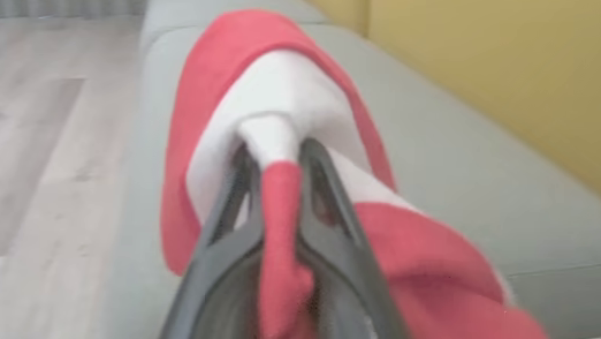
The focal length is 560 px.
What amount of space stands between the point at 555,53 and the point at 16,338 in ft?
3.043

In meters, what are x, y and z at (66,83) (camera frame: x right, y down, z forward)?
(-0.903, -0.330, 2.114)

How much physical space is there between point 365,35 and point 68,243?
0.953m

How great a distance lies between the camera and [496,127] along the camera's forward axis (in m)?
0.859

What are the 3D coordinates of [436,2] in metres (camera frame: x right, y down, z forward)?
(0.278, -0.341, 1.134)

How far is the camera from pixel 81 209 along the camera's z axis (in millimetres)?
1274

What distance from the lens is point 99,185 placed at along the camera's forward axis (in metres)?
1.380

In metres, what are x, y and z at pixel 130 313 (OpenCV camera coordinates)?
(-0.154, 0.129, 0.519)

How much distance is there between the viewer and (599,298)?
0.567 metres

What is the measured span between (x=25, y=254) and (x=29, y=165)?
42.6cm

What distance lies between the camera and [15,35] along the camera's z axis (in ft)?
9.263

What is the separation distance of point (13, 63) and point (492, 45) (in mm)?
2094

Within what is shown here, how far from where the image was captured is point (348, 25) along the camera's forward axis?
65.04 inches

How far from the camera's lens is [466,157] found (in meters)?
0.715

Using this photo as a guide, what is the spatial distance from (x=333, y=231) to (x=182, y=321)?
2.6cm

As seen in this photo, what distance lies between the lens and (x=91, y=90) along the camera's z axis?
6.715 ft

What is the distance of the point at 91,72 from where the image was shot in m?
2.241
